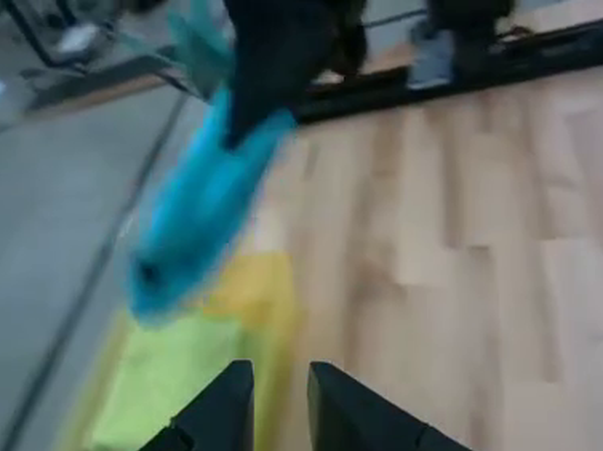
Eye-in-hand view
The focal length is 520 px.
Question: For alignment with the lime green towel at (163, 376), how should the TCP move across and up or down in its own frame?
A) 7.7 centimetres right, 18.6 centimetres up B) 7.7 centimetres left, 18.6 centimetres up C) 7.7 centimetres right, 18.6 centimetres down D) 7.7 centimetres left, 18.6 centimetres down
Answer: D

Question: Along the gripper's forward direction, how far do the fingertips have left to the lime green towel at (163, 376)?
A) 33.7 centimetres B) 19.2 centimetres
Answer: A

